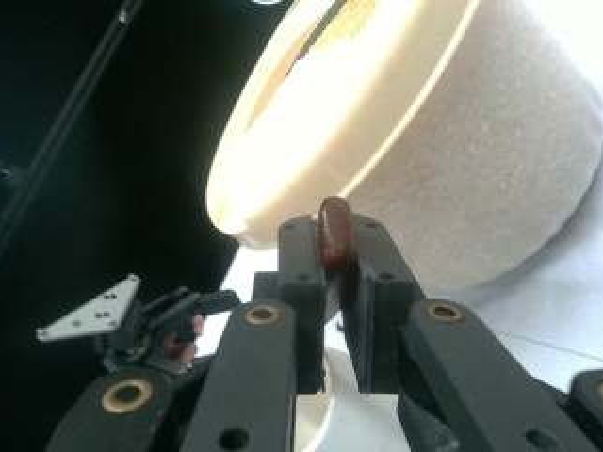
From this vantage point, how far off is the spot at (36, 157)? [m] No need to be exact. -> That's 1.03 metres.
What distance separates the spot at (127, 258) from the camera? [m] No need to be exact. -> About 1.16 metres from the camera.
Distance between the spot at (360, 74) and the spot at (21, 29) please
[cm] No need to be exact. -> approx 123 centimetres
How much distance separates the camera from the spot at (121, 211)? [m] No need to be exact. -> That's 1.14 metres.
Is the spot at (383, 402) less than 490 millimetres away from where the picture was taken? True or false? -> True
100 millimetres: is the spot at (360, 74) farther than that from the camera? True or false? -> True
